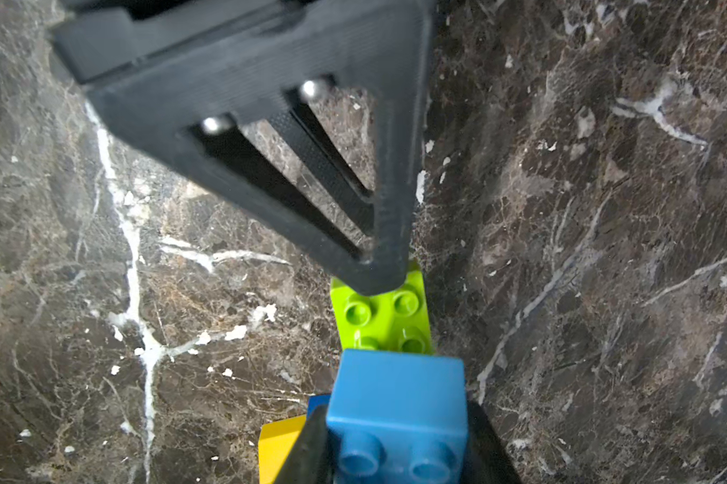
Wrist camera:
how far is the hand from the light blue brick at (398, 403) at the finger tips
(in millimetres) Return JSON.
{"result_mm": 16}
